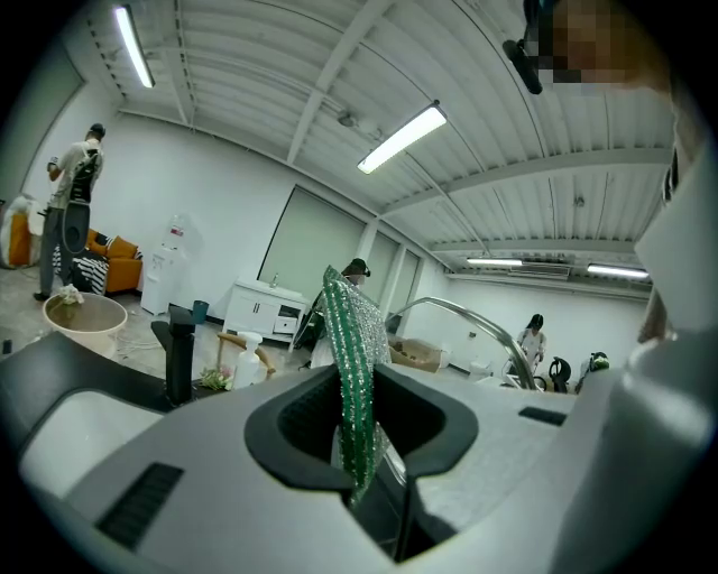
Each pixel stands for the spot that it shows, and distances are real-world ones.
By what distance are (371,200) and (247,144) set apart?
7.586 feet

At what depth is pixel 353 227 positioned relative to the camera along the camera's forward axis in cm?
327.6

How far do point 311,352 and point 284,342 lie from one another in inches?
17.99

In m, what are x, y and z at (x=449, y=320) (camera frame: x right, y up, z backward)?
(2.672, -1.023, -4.474)

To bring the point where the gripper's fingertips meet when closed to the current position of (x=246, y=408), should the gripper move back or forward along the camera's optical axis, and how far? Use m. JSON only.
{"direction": "back", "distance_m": 0.049}

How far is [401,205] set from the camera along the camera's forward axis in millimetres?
2716

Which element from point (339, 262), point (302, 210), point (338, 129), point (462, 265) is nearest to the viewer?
point (338, 129)

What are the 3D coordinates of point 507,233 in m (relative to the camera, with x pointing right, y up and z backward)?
(2.717, 0.918, -2.385)

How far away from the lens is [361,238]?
11.014ft

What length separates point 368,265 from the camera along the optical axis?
3468 millimetres

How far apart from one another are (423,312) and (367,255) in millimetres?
2264

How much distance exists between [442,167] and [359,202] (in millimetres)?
1539

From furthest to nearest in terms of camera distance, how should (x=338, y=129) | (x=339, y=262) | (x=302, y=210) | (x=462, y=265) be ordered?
(x=462, y=265), (x=339, y=262), (x=302, y=210), (x=338, y=129)

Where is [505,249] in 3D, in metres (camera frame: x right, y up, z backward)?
(2.787, 0.661, -2.542)

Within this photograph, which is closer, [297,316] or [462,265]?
[297,316]

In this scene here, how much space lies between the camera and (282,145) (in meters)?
2.05

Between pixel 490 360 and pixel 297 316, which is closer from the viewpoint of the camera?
pixel 297 316

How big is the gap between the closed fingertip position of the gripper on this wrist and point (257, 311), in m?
2.27

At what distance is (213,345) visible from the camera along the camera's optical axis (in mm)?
1573

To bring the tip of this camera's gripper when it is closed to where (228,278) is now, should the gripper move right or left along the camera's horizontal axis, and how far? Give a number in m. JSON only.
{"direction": "left", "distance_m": 1.878}

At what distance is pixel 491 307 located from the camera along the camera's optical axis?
11.910 feet

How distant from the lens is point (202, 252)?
1.89 m

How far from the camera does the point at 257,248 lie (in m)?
2.34

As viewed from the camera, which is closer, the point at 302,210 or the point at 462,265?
the point at 302,210

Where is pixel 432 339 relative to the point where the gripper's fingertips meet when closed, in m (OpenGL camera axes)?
(2.233, -1.558, -4.518)

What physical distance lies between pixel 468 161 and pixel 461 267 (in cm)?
355.9

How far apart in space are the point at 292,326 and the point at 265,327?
361 millimetres
